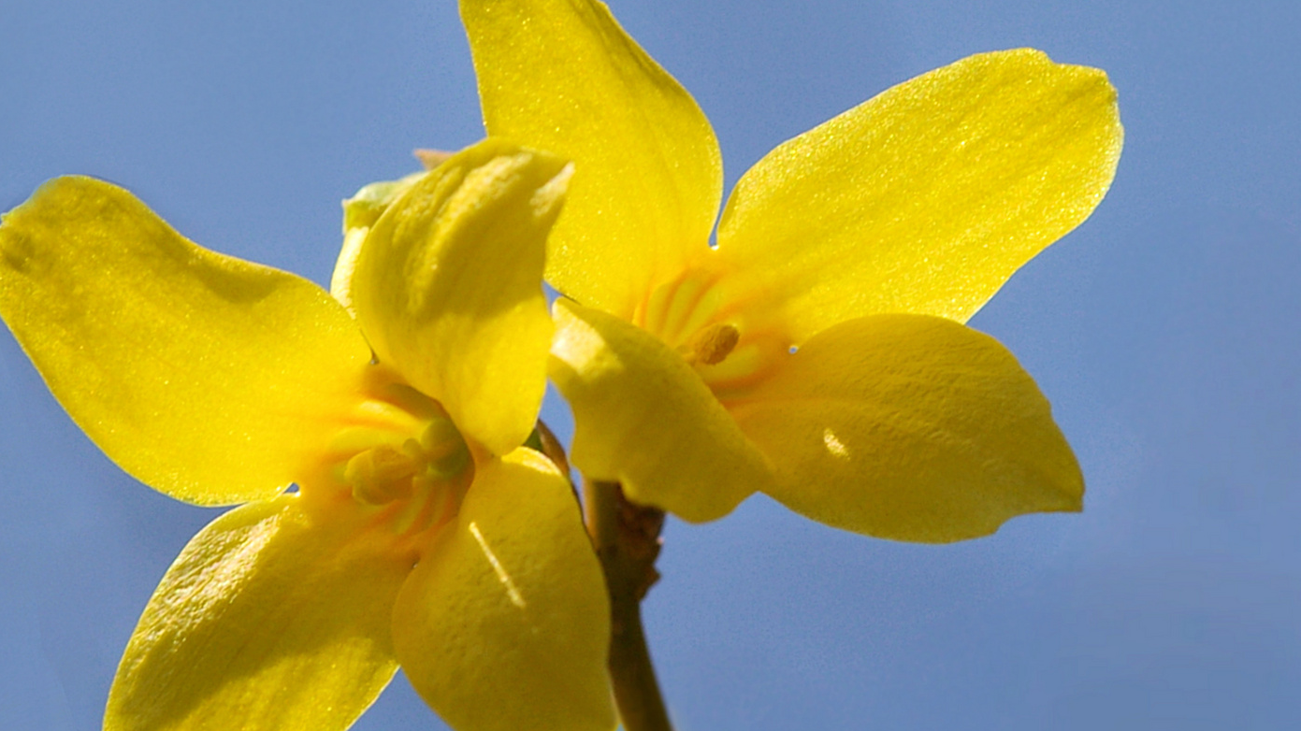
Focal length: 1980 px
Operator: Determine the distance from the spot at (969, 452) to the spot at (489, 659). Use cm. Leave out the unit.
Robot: 2
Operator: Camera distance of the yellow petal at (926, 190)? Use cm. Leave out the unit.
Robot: 8
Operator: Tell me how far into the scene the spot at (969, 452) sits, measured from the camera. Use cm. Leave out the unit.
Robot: 7
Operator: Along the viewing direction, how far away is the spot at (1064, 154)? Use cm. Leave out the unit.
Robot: 8
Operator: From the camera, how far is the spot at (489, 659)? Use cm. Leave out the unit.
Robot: 7
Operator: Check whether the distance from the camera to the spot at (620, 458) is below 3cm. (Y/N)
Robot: N
